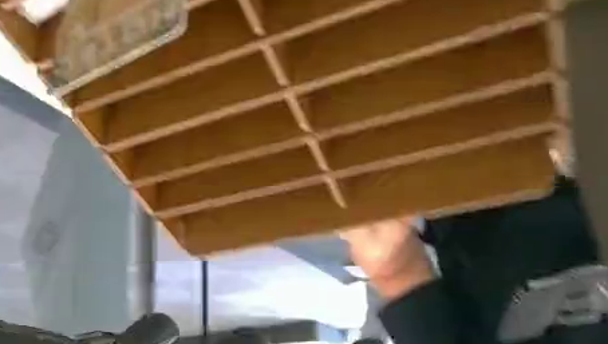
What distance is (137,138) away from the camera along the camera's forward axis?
27.8cm

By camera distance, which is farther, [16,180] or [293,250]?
[293,250]

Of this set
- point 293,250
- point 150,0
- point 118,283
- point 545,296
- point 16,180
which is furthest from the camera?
point 293,250

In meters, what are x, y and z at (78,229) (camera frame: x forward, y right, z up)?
(1.366, -0.558, -0.141)

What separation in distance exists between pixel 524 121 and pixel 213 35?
0.453 ft

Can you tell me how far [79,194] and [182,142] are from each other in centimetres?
121.8

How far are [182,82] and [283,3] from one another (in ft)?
0.214

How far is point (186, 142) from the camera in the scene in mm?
295

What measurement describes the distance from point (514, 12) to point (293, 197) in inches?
5.53

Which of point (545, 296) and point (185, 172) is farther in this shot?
point (545, 296)

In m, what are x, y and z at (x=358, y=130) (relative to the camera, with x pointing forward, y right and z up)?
(0.288, 0.025, 0.019)

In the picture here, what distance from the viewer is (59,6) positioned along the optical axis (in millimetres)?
251

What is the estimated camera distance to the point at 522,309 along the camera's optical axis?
87.2 centimetres

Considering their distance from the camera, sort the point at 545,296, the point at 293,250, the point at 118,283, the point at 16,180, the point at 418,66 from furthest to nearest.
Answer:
the point at 293,250
the point at 16,180
the point at 118,283
the point at 545,296
the point at 418,66

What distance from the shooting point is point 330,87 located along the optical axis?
27.4cm

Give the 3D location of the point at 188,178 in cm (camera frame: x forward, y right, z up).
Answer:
(31.7, -6.5, -0.4)

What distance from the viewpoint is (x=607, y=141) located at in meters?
0.269

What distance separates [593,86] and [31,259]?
1425 millimetres

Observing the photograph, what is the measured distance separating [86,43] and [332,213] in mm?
161

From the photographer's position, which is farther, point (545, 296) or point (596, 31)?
point (545, 296)

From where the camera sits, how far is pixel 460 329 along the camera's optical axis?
2.962 feet

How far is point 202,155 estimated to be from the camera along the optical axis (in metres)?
0.289

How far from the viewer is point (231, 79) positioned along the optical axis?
26.6 cm
